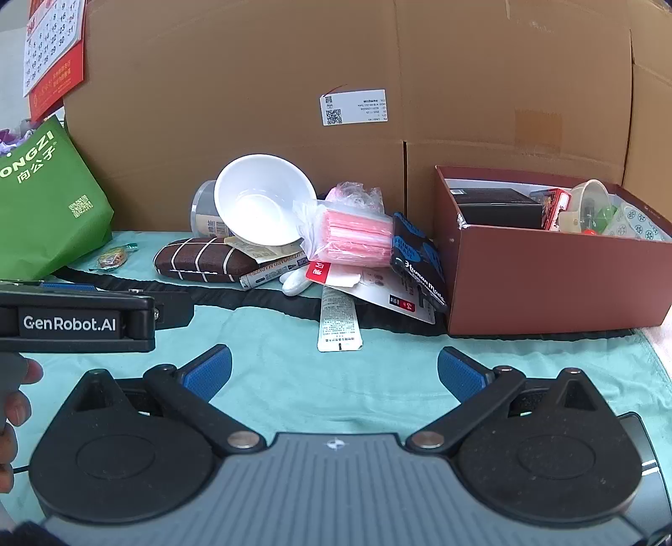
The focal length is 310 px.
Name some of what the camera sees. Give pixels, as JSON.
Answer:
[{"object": "green paper bag", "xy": [46, 206]}, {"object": "red wall calendar", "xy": [53, 51]}]

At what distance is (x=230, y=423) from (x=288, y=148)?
1.166 feet

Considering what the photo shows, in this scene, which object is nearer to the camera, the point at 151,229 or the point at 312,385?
the point at 312,385

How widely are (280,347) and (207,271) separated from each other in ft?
0.471

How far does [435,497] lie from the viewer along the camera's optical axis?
0.043 metres

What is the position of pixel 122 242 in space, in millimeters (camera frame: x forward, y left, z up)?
(494, 412, 70)

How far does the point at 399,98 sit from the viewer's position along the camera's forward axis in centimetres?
30.0

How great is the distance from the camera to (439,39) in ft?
0.823

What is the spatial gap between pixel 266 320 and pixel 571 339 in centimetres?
27.8

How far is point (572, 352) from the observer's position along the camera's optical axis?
209 mm

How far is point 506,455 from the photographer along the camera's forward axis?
0.050 metres

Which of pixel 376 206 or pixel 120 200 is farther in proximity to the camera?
pixel 120 200

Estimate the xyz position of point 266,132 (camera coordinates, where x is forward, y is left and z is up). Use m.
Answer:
(0.352, 0.088, 0.181)

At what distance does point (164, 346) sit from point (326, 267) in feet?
0.550

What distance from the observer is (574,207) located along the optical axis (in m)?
0.232

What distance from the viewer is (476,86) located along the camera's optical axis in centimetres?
27.2

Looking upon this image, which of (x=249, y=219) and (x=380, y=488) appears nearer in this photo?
(x=380, y=488)

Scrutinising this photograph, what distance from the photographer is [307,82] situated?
308mm
